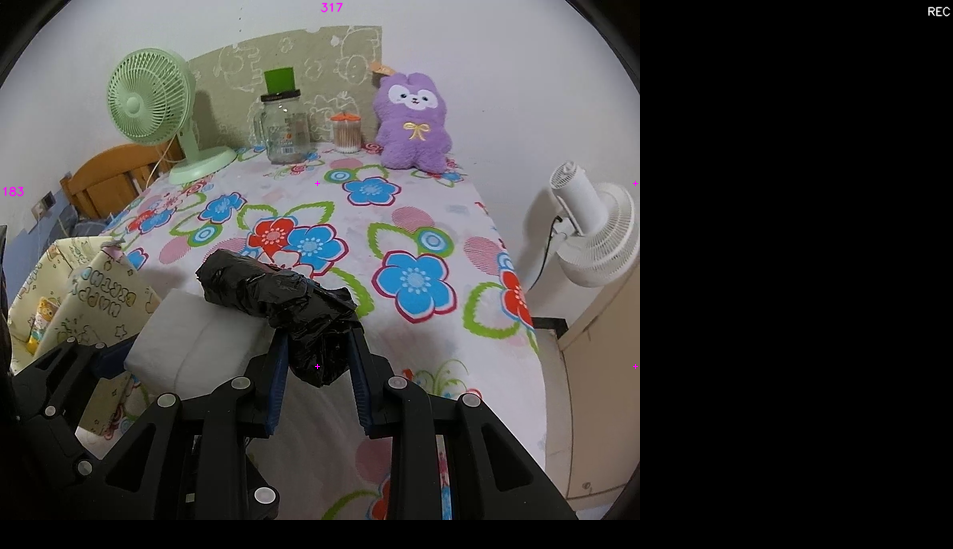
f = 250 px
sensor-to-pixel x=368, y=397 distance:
7.4 centimeters.
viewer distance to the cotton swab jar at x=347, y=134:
42.3 centimeters.
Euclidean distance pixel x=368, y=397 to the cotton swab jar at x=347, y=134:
47.1 centimeters.
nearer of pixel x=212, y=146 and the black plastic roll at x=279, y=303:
The black plastic roll at x=279, y=303.
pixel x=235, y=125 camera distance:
51.9 centimeters.
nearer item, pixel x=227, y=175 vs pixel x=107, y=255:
Pixel x=107, y=255.
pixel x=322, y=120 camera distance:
48.3 centimeters.
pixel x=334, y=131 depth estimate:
43.5 centimeters.
